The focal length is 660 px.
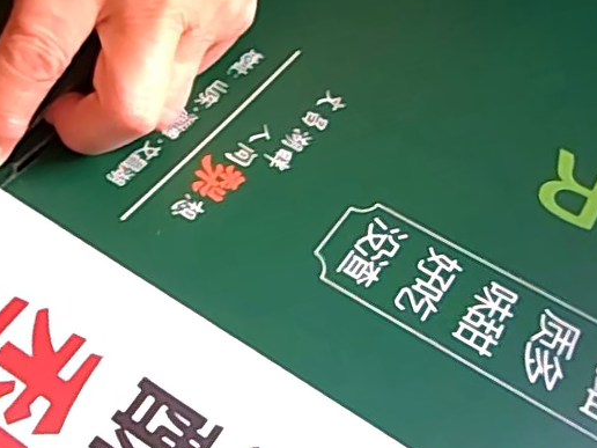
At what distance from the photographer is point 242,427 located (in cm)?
19.0

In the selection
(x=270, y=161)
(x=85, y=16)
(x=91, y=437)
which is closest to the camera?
(x=91, y=437)

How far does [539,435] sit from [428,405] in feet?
0.111

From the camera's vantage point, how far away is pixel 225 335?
0.202m

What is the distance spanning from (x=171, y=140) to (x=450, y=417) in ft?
0.456

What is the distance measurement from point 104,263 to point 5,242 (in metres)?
0.034

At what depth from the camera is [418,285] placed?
217 mm

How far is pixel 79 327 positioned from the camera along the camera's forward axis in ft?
0.675

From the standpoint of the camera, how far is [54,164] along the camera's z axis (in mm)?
240

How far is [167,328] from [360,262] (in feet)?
0.216

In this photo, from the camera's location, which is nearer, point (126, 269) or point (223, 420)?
point (223, 420)

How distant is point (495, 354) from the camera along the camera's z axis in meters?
0.203

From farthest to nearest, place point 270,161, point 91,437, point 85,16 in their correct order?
1. point 270,161
2. point 85,16
3. point 91,437

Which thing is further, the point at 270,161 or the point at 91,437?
the point at 270,161

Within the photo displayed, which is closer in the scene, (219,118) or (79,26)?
(79,26)

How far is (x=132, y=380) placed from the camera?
0.649 feet

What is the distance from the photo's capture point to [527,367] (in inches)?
7.92

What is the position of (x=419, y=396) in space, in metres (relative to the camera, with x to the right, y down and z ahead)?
(0.036, 0.051, 0.195)

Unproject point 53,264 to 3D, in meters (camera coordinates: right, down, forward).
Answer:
(-0.078, 0.013, 0.217)

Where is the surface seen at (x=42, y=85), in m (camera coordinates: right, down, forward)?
(-0.080, -0.043, 0.216)

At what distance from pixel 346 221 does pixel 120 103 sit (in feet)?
0.272

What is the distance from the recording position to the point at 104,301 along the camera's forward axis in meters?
0.210

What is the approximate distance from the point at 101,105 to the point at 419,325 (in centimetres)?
12.1
